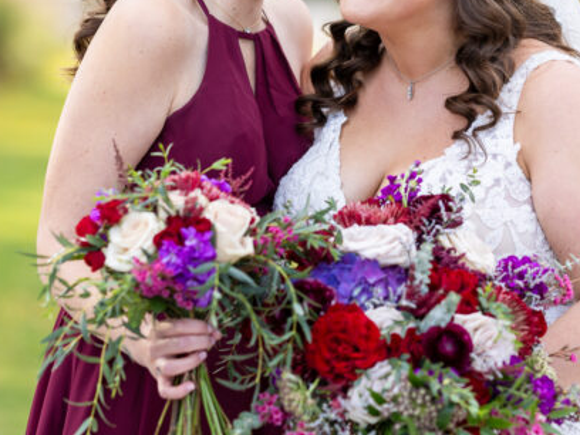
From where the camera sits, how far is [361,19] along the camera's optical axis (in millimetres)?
3277

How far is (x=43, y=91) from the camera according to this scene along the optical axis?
78.3ft

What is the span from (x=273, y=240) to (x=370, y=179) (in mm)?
671

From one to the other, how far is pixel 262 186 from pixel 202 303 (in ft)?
2.70

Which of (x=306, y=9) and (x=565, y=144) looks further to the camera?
(x=306, y=9)

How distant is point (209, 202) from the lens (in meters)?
2.71

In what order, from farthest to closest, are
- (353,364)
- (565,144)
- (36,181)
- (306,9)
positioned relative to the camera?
(36,181) > (306,9) > (565,144) > (353,364)

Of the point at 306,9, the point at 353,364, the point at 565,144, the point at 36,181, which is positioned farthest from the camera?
the point at 36,181

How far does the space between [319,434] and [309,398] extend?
93 millimetres

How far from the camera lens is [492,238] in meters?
3.15

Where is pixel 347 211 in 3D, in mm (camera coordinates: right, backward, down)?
(117, -2900, -13)

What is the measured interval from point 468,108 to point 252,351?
28.8 inches

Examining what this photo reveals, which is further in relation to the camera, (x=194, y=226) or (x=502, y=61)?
(x=502, y=61)

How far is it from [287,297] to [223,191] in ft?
0.80

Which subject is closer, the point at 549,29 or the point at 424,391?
the point at 424,391

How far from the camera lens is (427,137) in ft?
11.0

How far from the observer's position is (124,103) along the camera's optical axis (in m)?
3.20

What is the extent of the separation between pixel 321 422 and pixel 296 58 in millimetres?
1450

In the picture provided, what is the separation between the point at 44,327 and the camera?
9.85 m

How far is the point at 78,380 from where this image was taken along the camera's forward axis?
11.3ft

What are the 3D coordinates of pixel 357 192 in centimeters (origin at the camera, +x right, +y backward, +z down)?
(16, -336, -6)

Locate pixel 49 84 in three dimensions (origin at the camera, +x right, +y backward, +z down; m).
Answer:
(-4.22, -24.86, -2.33)

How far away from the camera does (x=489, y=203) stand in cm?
316
